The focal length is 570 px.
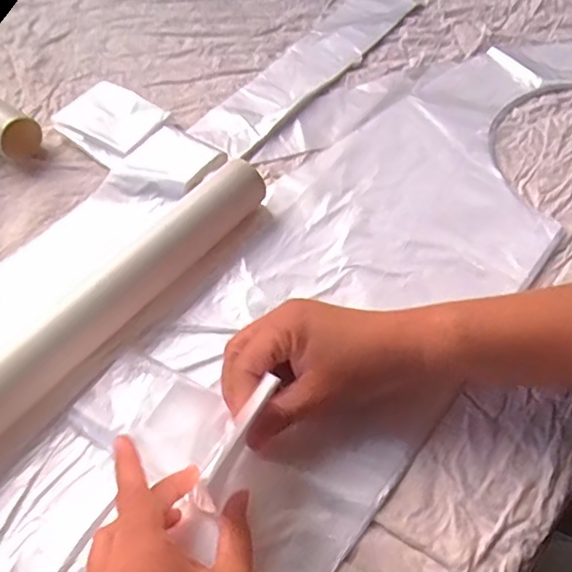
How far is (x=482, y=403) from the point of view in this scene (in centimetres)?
35.5

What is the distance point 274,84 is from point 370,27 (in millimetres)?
129

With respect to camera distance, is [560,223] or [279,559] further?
[560,223]

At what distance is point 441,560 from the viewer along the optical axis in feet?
1.00

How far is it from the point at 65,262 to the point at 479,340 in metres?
0.30

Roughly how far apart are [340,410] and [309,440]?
27mm

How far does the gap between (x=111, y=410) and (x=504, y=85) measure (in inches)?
17.01

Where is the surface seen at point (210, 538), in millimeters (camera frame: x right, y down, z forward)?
(-41, 138, 313)

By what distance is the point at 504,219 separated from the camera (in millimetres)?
438

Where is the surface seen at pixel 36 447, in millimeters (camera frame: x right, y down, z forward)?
(-150, 97, 345)

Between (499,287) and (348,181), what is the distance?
0.14m

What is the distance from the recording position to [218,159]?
467mm

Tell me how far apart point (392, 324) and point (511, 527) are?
12.9 cm

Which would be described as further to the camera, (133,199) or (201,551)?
(133,199)

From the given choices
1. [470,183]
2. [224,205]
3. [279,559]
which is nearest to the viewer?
[279,559]

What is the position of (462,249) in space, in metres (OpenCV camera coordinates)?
(0.130, -0.026, 0.422)

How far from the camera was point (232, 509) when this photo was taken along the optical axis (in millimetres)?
300

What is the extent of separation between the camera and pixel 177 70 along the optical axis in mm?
559

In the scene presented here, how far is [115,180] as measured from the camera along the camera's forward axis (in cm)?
45.6

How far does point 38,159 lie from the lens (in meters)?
0.49

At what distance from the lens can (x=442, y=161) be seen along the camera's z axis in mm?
475

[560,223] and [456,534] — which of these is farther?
[560,223]

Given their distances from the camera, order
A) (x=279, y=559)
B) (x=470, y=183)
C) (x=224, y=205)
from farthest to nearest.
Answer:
(x=470, y=183), (x=224, y=205), (x=279, y=559)
